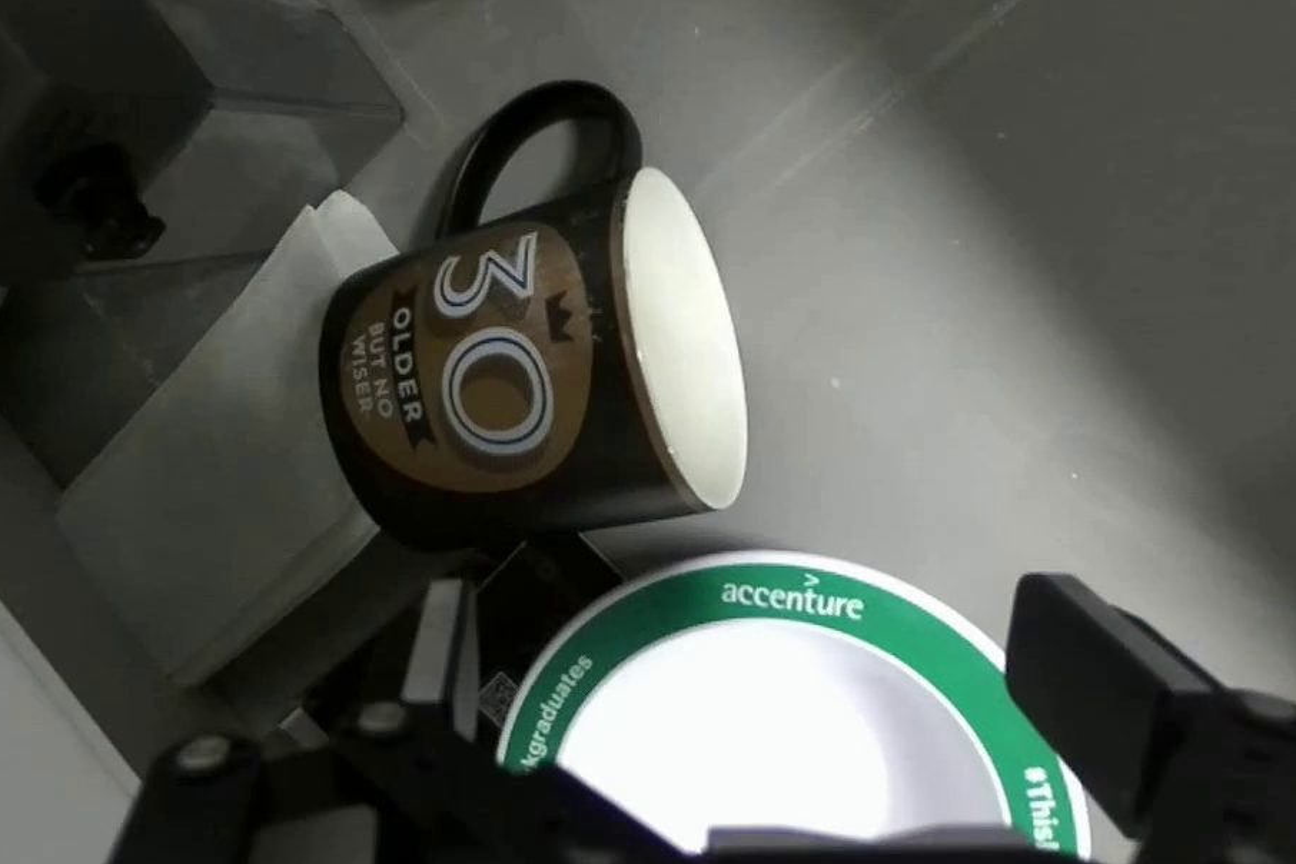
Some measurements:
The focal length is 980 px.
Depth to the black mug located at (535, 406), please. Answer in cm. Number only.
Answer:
23.1
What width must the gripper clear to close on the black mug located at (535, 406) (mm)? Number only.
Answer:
118
